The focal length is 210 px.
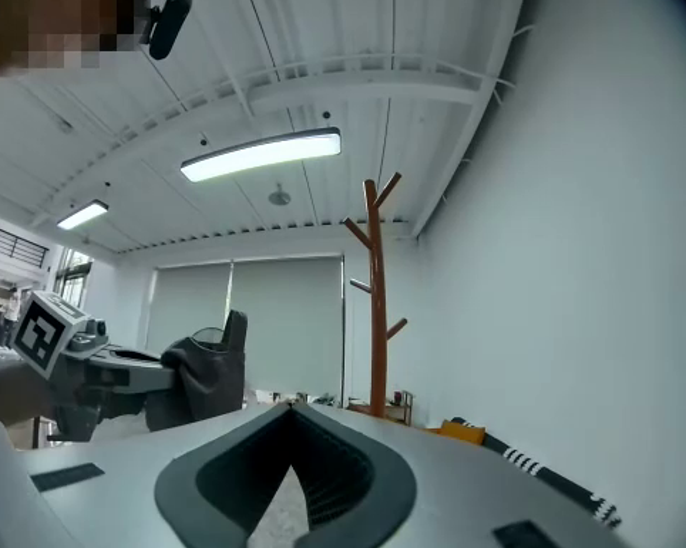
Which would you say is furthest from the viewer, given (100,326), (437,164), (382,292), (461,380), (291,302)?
(291,302)

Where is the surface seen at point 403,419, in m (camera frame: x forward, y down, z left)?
(2.077, 1.562, -0.722)

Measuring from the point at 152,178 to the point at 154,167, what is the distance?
0.647 ft

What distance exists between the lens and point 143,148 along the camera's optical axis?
44.77 inches

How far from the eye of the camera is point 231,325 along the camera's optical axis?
249mm

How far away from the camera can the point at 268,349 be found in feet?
8.655

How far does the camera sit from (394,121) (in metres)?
1.544

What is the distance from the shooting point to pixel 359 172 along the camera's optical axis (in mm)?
2081

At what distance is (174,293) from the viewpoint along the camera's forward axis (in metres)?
2.911

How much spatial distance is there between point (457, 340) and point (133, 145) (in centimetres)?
332.7

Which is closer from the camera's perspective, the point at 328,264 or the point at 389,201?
the point at 389,201

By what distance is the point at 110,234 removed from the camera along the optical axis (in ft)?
7.598

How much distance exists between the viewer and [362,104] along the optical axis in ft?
4.578

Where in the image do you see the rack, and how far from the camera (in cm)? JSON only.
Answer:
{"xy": [377, 302], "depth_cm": 47.7}

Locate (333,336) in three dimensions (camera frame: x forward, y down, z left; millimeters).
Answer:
(2686, 801, 105)

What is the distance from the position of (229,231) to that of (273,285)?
3.512ft

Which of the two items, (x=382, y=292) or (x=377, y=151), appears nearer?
(x=382, y=292)

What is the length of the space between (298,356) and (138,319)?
2.878 metres

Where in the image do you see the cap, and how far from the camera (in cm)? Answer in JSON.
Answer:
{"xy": [211, 369], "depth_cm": 20.6}
